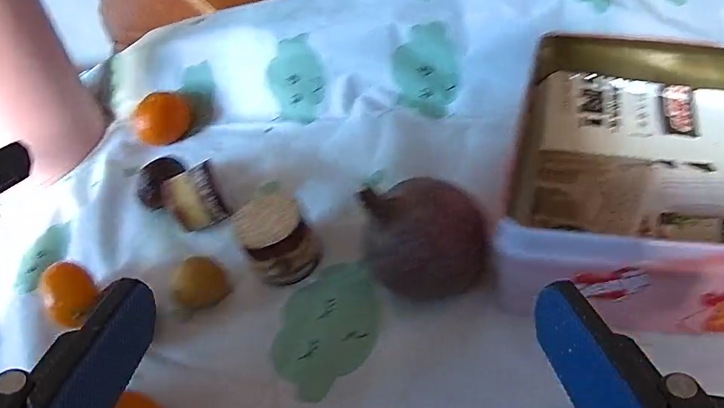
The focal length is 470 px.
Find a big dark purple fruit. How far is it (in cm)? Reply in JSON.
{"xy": [429, 250], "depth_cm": 16.0}
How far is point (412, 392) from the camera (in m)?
0.15
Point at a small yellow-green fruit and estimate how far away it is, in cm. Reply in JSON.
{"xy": [200, 282], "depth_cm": 19.8}
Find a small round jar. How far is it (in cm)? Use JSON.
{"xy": [279, 240], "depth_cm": 19.3}
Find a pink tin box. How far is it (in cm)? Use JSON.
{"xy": [717, 273], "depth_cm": 10.9}
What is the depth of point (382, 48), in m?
0.30
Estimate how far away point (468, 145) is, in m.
0.26
